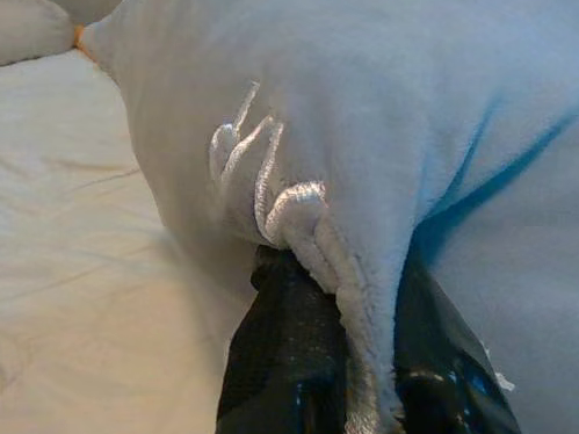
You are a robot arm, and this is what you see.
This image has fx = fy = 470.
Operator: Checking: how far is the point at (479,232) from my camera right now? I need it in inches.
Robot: That's 4.0 inches.
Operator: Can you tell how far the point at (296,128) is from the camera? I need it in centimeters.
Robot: Depth: 8.3 centimeters.
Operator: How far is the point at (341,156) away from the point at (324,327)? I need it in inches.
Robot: Somewhere around 1.1 inches.
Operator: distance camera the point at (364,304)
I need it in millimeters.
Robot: 63 millimeters.
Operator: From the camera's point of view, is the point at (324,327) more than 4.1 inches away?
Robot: No
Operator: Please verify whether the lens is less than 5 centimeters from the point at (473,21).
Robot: No
